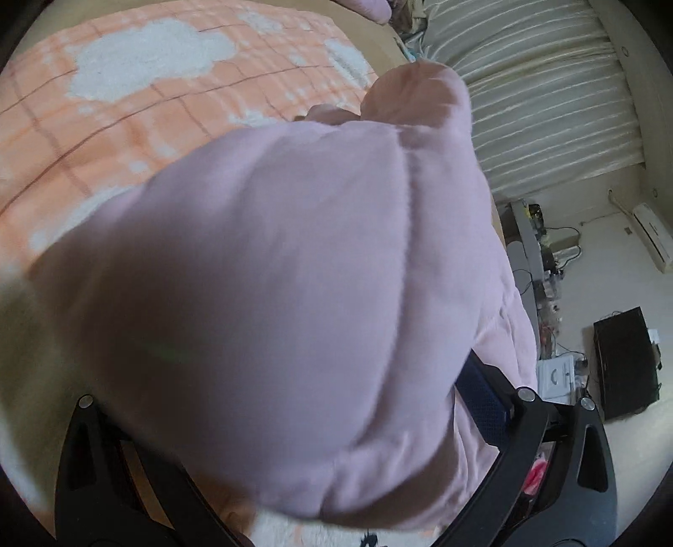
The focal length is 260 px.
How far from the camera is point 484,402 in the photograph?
68 millimetres

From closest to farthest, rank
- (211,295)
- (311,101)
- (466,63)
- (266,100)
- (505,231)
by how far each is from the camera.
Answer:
(211,295)
(266,100)
(311,101)
(466,63)
(505,231)

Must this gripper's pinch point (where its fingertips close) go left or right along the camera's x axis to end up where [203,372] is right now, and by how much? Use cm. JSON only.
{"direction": "left", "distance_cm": 3.1}

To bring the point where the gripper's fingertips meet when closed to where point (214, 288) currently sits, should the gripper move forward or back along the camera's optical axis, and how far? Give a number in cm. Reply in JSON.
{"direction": "back", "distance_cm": 7.5}

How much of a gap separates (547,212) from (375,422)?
3.254m

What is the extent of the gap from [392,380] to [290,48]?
315 mm

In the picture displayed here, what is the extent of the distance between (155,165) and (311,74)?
20.9cm

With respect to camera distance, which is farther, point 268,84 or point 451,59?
point 451,59

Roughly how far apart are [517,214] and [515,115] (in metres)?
1.021

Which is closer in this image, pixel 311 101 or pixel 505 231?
pixel 311 101

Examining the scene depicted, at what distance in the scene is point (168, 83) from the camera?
4.07 inches

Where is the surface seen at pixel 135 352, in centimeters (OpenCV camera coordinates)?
(-5.7, 2.4, 5.4)

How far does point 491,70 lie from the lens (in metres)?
1.459

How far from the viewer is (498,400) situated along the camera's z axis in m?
0.061

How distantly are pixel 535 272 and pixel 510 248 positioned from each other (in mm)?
327

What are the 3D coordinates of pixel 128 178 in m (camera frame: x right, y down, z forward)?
(-0.092, -0.040, 0.082)

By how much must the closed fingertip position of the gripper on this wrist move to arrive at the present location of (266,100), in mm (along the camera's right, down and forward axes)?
(-53, -163, 33)

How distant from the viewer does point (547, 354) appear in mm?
1222

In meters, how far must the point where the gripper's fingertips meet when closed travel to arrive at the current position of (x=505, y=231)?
2.862

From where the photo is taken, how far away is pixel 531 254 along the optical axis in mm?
1749

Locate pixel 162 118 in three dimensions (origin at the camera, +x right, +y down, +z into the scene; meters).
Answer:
(-0.094, -0.081, 0.099)

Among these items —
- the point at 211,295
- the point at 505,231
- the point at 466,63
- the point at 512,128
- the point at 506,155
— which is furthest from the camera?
the point at 505,231

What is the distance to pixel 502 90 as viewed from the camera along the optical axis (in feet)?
5.082

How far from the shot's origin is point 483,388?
0.071 metres

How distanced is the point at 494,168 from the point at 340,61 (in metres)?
2.546

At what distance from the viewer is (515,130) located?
1.751 metres

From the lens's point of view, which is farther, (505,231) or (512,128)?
(505,231)
